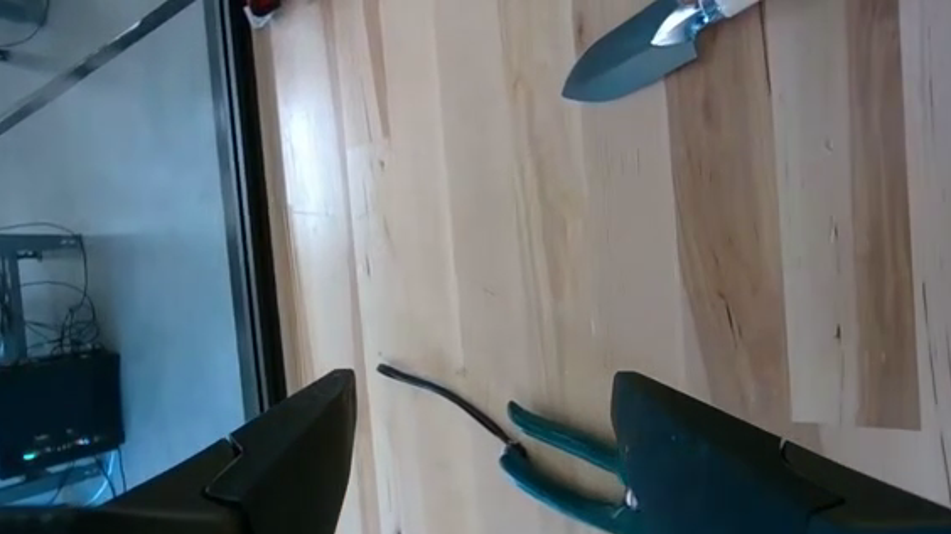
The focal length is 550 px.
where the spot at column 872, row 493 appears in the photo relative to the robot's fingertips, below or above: below
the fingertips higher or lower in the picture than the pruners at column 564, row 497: higher
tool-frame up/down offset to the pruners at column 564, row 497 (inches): 6 down
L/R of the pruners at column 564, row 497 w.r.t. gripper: right
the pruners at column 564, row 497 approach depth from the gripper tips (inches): 6
